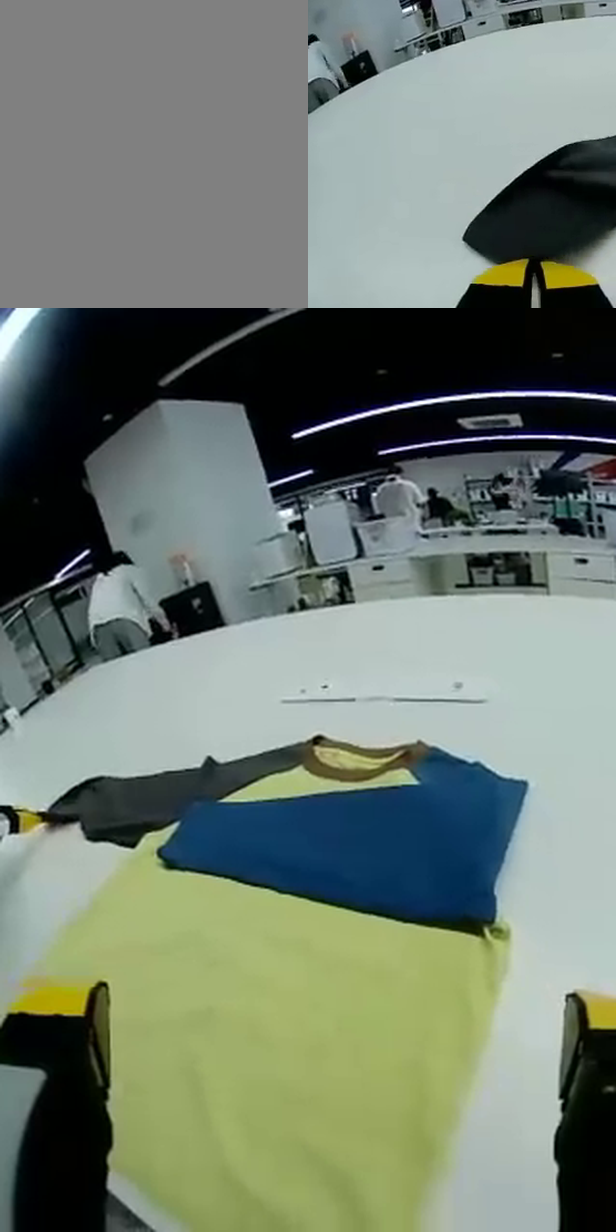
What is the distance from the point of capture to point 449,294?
144mm

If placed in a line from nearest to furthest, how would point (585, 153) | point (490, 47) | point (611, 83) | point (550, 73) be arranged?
point (585, 153)
point (611, 83)
point (550, 73)
point (490, 47)

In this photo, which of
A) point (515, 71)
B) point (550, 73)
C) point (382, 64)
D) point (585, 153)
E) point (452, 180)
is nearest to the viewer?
point (585, 153)

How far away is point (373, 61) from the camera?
2.240 metres

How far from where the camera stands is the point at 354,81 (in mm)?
2161

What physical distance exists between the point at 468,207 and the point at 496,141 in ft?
0.303

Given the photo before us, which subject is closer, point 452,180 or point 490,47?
point 452,180

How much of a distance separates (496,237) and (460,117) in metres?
0.217

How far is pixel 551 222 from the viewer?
5.70 inches

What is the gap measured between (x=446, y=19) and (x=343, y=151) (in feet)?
6.701

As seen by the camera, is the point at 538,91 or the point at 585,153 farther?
the point at 538,91

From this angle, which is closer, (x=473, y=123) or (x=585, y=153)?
(x=585, y=153)

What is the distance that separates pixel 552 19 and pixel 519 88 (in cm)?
454.7

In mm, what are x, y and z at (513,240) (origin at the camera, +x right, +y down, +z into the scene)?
(32, 57, 143)

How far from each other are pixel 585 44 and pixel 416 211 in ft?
1.638

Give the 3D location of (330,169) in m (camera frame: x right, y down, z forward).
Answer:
(-0.257, 0.026, 0.399)

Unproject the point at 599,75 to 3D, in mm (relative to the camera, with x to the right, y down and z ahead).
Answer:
(206, -126, 303)

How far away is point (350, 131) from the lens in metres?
0.523

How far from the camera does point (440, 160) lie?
0.274 metres

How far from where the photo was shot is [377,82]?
886 millimetres

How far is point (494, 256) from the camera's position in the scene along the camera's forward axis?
0.145 metres

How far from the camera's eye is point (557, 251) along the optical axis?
0.124 m

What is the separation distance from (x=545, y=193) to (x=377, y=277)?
0.163m
